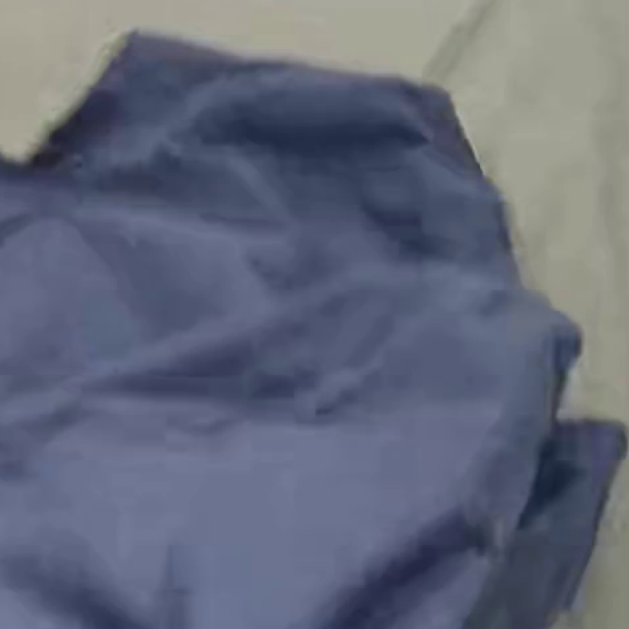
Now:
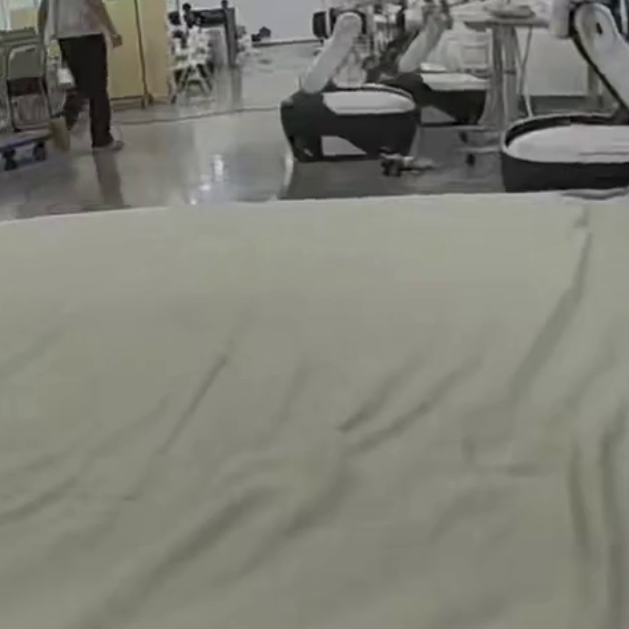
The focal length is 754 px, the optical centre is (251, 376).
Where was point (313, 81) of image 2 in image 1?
out of view
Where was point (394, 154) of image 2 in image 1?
out of view
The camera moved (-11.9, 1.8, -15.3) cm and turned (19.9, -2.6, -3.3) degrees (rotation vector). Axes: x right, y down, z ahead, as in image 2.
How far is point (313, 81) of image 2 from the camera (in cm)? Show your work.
Same point in image 1: out of view, so can't triangulate
Estimated depth ≈ 385.7 cm
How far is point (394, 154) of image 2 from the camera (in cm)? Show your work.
Same point in image 1: out of view, so can't triangulate
Estimated depth ≈ 362.1 cm
